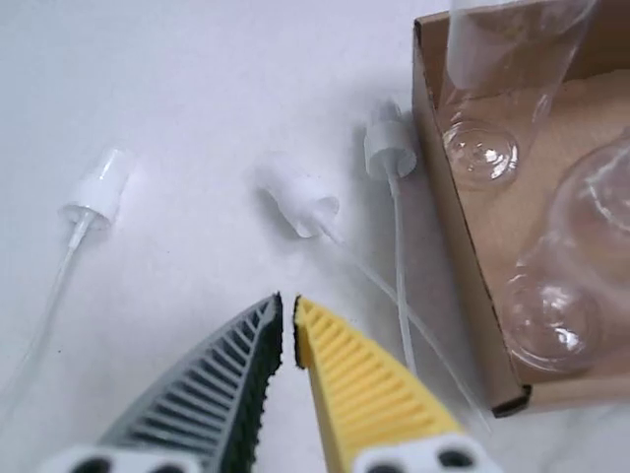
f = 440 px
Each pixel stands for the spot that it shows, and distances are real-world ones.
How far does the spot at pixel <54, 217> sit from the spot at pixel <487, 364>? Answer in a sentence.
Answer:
The estimated distance from the spot at pixel <54, 217> to the spot at pixel <487, 364> is 0.224 metres.
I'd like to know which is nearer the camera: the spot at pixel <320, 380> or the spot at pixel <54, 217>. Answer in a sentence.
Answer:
Between the spot at pixel <320, 380> and the spot at pixel <54, 217>, the one closer to the camera is the spot at pixel <320, 380>.
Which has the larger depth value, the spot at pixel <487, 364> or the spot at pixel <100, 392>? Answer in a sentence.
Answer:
Depth comparison of the spot at pixel <487, 364> and the spot at pixel <100, 392>: the farther is the spot at pixel <100, 392>.
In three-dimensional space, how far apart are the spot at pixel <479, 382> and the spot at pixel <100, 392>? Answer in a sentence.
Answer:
The segment joining the spot at pixel <479, 382> and the spot at pixel <100, 392> has a length of 0.155 metres.
